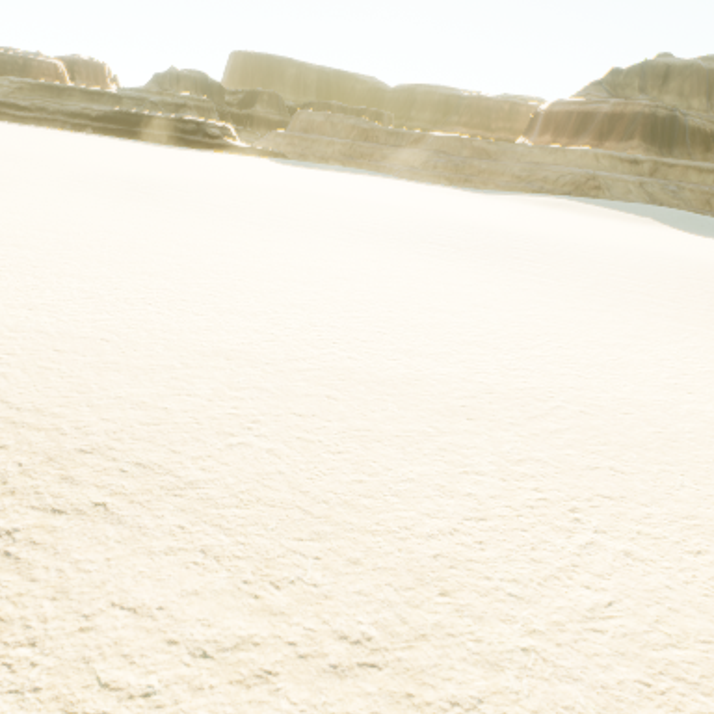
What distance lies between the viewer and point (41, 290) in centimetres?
1080

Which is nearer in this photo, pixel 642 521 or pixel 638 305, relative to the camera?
pixel 642 521

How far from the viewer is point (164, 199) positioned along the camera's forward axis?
88.5 feet

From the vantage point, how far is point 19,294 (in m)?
10.4

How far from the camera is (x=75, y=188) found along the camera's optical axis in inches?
1025

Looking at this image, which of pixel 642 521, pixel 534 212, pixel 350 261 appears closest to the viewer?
pixel 642 521

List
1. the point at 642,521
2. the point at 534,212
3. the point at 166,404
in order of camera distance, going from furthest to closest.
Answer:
1. the point at 534,212
2. the point at 166,404
3. the point at 642,521

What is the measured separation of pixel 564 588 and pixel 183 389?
498 centimetres

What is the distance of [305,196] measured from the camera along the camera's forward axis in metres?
40.6

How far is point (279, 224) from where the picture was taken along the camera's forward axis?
978 inches

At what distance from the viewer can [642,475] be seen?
25.5ft

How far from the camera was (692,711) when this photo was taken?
14.5 ft

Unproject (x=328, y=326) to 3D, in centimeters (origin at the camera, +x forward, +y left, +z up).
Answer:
(1165, 61, 63)

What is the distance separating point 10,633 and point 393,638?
2614mm

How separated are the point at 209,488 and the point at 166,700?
2.31m

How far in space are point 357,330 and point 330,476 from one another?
565 centimetres

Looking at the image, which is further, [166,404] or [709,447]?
[709,447]

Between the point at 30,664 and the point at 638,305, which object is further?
the point at 638,305

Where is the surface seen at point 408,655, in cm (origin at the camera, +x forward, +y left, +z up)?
(436, -34, -208)

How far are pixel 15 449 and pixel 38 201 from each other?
60.7ft

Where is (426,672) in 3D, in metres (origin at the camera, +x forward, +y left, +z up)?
(4.25, -0.45, -2.14)

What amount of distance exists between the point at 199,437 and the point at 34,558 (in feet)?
7.83

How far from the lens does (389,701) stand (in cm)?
397
